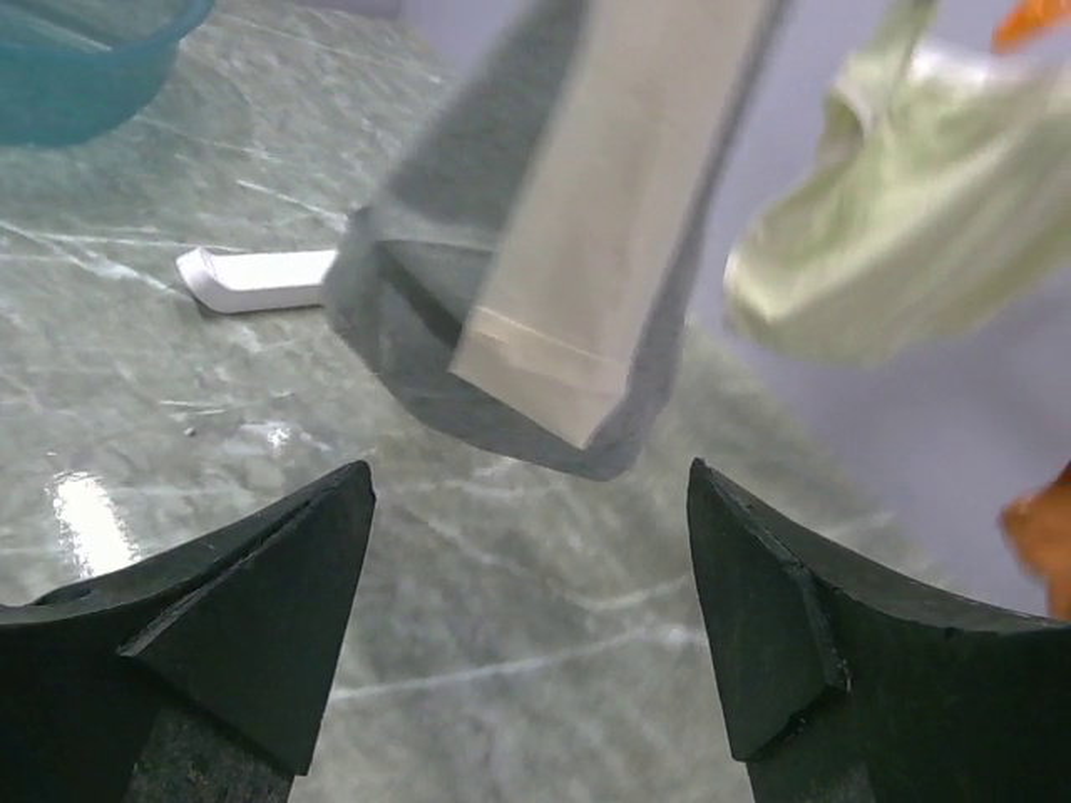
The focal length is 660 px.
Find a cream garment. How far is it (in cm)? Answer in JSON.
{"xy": [927, 218], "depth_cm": 39.4}
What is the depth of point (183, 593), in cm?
7.8
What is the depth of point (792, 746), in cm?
8.4
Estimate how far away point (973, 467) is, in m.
0.498
